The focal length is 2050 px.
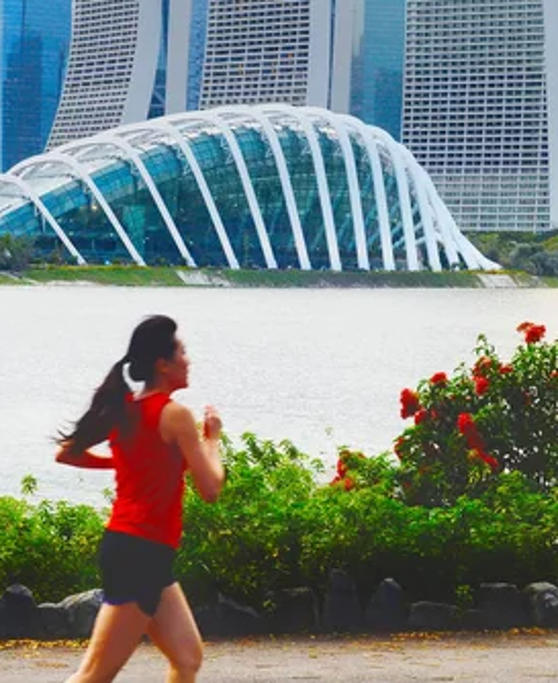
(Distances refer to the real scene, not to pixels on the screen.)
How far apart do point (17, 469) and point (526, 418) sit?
1837 centimetres

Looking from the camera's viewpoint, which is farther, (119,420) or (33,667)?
(33,667)

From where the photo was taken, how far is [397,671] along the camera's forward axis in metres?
11.3

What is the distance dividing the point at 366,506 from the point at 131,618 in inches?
202

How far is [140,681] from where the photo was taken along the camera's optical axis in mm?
11035

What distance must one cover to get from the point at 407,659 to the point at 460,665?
366 millimetres

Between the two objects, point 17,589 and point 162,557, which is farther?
point 17,589

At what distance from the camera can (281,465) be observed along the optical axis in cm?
1554

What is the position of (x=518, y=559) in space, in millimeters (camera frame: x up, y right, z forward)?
(-1423, 1563, 13397)

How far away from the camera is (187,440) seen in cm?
796

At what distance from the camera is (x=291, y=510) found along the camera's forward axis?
12999 mm

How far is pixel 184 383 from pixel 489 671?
391 centimetres

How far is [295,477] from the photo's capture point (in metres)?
14.7

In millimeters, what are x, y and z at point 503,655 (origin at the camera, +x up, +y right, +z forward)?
(-1848, 1324, 12083)

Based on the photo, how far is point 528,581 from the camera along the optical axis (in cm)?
1348

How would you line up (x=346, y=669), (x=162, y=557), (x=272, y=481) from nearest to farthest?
(x=162, y=557) < (x=346, y=669) < (x=272, y=481)

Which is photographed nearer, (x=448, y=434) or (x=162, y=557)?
(x=162, y=557)

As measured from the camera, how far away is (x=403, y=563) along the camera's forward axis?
517 inches

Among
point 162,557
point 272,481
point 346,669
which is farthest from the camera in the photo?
point 272,481

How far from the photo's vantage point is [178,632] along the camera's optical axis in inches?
322

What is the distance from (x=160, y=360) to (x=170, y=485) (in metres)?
0.50

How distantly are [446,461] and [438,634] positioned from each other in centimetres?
301

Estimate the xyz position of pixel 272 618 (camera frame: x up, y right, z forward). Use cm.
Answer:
(-172, -4, 1271)
